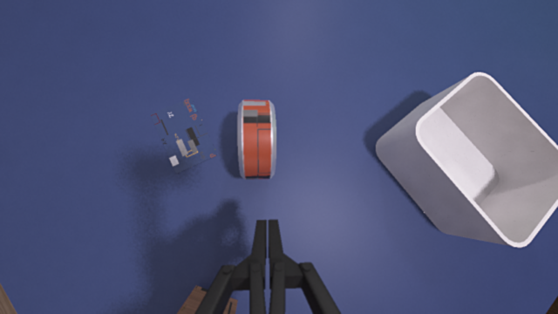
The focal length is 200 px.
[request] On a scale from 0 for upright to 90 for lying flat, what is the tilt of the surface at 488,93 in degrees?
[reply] 0°
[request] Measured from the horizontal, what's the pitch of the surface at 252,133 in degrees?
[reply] 9°
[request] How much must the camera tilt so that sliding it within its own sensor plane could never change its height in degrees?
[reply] 13°
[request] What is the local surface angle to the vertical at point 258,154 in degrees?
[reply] 56°
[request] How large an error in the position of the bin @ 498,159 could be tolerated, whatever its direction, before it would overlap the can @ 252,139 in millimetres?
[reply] 148 millimeters
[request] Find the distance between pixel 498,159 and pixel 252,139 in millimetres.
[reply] 349 millimeters
